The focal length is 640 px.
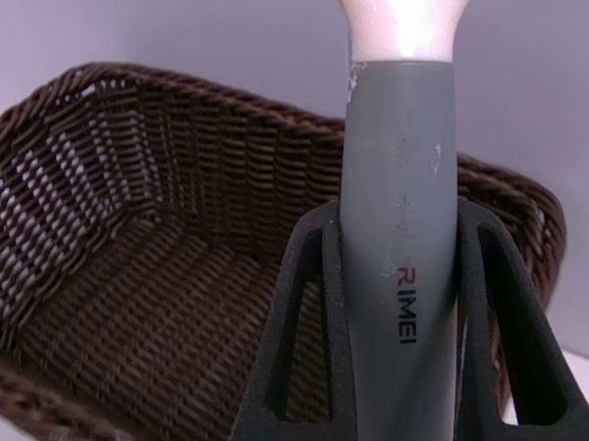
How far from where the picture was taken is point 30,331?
0.366m

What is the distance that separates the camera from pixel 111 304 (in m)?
0.380

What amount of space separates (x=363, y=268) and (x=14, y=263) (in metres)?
0.309

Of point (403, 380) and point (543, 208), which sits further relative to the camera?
point (543, 208)

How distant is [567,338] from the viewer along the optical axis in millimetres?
344

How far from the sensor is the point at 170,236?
0.419 meters

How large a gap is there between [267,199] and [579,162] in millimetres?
172

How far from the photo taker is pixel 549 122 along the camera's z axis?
0.276 metres

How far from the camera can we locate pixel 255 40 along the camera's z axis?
1.139 feet

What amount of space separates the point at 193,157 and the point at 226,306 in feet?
0.303

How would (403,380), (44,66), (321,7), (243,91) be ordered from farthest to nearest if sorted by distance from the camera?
(44,66) → (243,91) → (321,7) → (403,380)

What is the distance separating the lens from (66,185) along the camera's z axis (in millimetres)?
395

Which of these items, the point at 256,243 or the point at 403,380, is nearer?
the point at 403,380

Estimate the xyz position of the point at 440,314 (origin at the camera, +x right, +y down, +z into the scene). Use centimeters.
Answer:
(2.6, 1.6, 11.0)

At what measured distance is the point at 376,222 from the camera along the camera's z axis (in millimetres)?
107

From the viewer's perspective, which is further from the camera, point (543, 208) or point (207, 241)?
point (207, 241)

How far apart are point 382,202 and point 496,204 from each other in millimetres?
201

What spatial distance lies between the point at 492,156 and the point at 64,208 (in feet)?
0.826

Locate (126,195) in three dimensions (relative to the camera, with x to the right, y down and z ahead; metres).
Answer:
(-0.110, -0.016, 0.427)

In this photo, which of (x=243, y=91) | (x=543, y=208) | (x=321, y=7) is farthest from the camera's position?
(x=243, y=91)

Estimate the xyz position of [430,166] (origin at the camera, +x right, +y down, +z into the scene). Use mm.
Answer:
(23, -9, 105)

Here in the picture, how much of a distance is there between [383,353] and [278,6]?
9.93 inches

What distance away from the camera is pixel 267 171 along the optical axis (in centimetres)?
36.3
